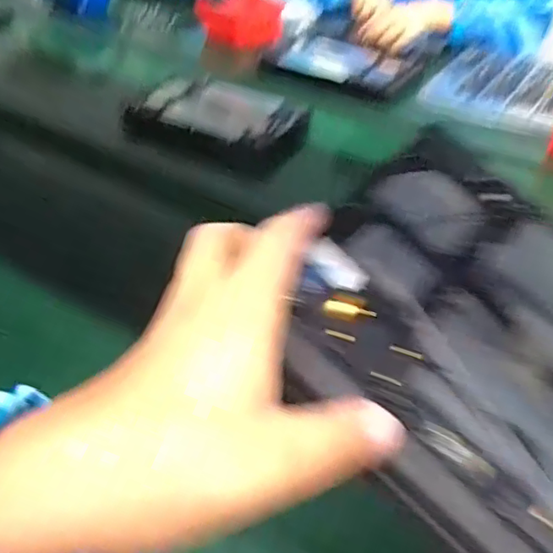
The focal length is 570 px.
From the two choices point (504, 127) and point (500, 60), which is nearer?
point (504, 127)

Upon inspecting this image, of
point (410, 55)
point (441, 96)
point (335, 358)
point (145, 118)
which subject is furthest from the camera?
point (410, 55)

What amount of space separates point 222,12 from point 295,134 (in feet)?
1.299

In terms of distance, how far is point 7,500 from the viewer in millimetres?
138

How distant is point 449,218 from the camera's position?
0.259 metres

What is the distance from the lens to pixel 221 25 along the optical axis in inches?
41.44

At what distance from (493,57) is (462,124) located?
21.2 cm

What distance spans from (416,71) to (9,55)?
3.640 feet

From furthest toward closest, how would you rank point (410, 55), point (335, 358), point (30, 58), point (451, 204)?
1. point (30, 58)
2. point (410, 55)
3. point (451, 204)
4. point (335, 358)

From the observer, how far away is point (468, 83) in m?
0.928

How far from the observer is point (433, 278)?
22.7cm

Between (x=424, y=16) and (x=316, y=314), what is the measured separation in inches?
38.61

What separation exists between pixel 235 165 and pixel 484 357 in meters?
0.603

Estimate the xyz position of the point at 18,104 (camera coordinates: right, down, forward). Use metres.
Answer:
(-0.703, -0.470, 1.587)

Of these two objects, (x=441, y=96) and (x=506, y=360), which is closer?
(x=506, y=360)

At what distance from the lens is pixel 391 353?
0.211m

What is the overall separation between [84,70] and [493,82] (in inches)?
47.20

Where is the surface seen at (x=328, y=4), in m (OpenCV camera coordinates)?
(0.111, -0.572, 1.202)

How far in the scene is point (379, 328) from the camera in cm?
21.4

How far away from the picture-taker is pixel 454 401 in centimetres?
20.7

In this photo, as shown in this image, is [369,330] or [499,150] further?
[499,150]

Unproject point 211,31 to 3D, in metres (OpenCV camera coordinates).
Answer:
(-0.119, -0.456, 1.071)

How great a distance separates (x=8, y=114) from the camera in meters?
1.594
